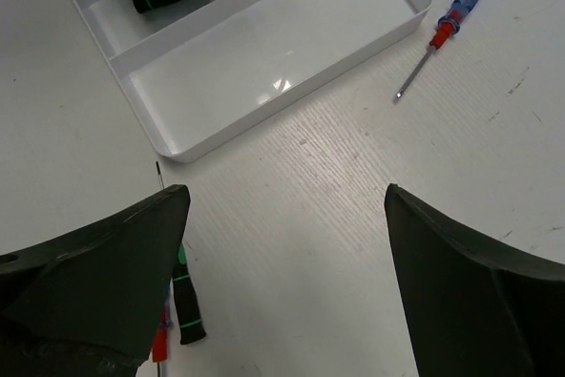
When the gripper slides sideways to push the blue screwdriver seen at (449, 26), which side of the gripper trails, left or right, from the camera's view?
left

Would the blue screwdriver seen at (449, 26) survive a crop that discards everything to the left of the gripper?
yes

